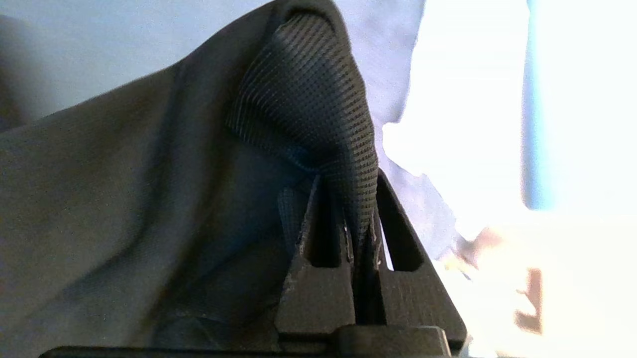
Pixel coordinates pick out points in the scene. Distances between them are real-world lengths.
Question: How long would a straight line from the point at (132, 36) to the point at (147, 47) be?
Answer: 0.011 meters.

Question: What depth does the camera see the point at (147, 47) at?
Answer: 0.235 meters.

Question: Looking at this photo, what's the depth of the point at (132, 36)?
Answer: 0.228 meters.

